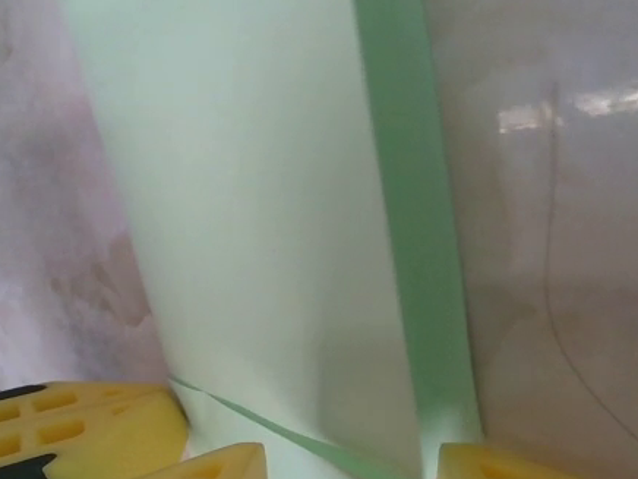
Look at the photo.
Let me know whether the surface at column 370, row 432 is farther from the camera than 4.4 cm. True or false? True.
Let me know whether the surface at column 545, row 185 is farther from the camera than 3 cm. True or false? True.
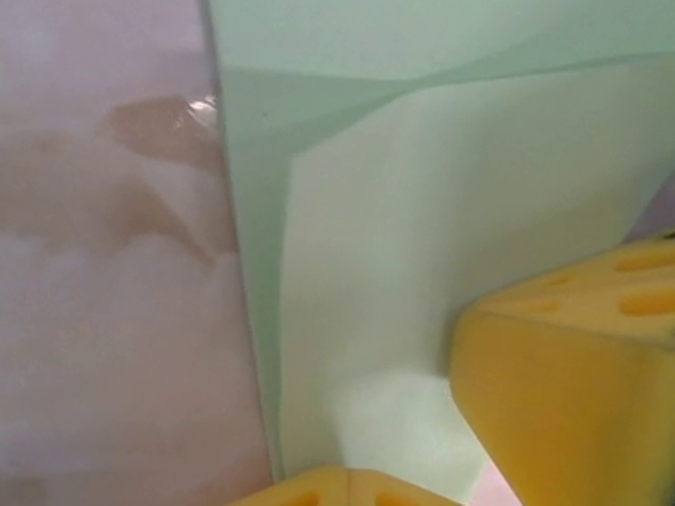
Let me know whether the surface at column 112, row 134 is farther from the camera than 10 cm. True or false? False.
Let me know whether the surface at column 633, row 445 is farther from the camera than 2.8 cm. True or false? True.
